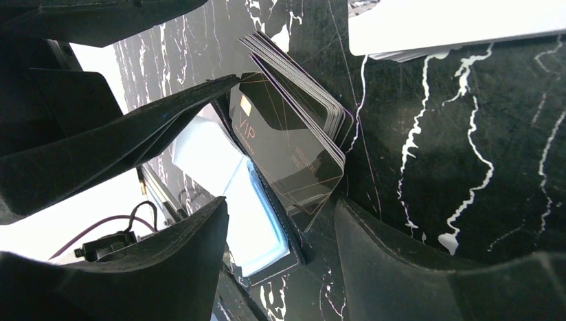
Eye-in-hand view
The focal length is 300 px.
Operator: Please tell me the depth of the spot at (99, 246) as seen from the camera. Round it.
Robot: 17 inches
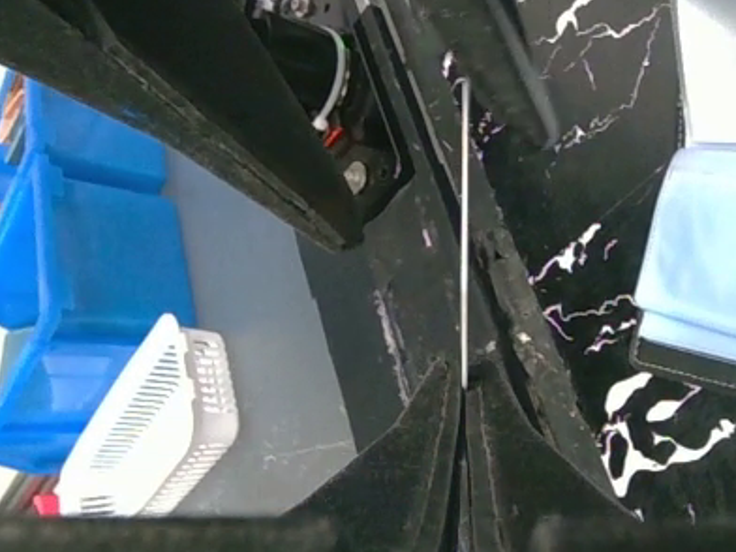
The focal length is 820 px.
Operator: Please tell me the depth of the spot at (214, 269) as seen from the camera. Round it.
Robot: 25 inches
